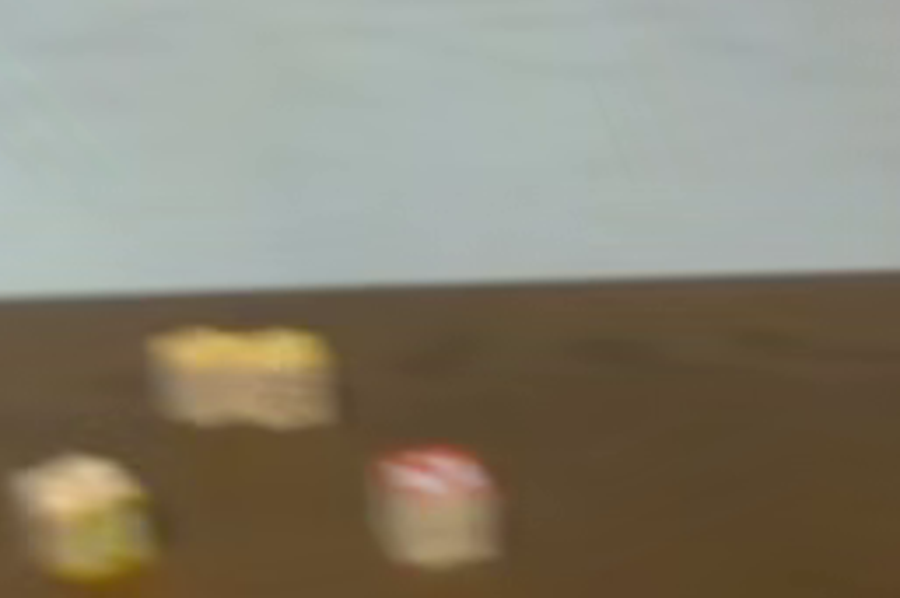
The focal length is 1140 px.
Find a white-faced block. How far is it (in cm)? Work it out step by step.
Pixel: (428, 477)
Edge pixels: (435, 449), (435, 564)
Apparent size = 564 − 449 = 115 px
True size ≈ 4.1 cm
Distance = focal length × true size / apparent size = 1140 × 4.1 / 115 = 40.6 cm
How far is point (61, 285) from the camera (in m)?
0.627
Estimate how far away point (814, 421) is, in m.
0.475
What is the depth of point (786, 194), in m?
0.576
